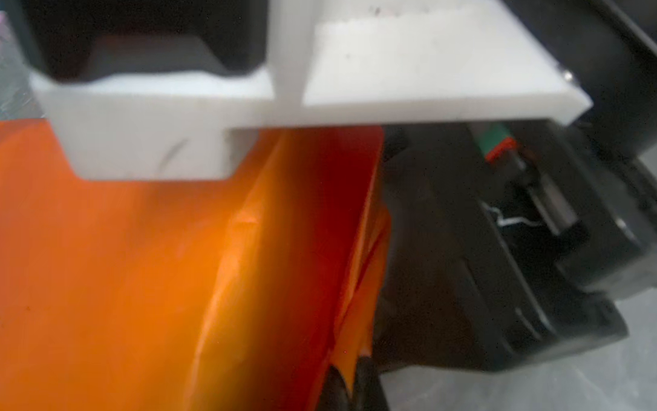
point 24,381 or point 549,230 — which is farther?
point 24,381

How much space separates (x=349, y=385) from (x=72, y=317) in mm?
85

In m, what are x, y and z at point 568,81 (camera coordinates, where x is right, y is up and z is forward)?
(0.048, 0.023, 0.075)

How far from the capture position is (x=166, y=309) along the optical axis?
0.11m

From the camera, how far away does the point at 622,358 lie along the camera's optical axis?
4.80 inches

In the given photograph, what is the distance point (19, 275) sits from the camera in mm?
147

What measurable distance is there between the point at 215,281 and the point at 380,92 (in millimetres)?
61

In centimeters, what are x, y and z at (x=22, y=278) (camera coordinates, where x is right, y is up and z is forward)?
(-10.1, -2.1, 14.5)

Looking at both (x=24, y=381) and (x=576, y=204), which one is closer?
(x=576, y=204)

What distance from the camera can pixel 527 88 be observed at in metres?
0.07

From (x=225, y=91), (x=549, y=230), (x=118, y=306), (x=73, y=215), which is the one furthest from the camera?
(x=73, y=215)

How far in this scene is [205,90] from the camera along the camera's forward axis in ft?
0.20

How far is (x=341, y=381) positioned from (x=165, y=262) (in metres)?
0.06

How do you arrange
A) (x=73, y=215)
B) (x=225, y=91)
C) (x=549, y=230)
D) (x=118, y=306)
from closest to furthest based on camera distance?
(x=225, y=91) → (x=549, y=230) → (x=118, y=306) → (x=73, y=215)

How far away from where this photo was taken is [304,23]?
2.27 inches

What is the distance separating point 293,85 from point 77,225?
0.11m

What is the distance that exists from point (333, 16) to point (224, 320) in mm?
68

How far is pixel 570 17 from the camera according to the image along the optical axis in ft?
0.25

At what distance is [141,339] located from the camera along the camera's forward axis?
0.354 ft

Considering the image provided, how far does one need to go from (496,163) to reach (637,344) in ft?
0.28

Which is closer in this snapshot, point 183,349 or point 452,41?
point 452,41

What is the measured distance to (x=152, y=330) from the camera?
107mm

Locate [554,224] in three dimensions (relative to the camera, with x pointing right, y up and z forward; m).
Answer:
(0.048, -0.004, 0.083)
